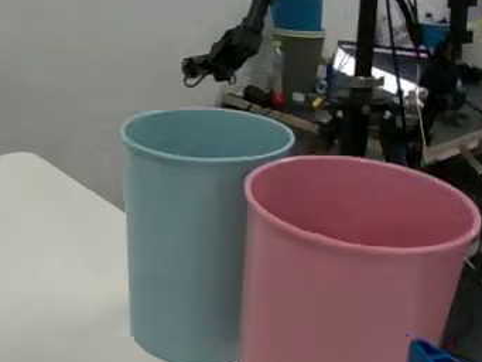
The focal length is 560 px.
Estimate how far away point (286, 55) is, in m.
2.017
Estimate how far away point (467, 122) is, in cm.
185.3
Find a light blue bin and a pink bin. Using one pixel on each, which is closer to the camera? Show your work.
Light blue bin: at (198, 250), depth ~ 49.4 cm
Pink bin: at (349, 323), depth ~ 35.1 cm
Depths: 35.1 < 49.4
Answer: pink bin
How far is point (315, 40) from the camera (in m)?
2.015
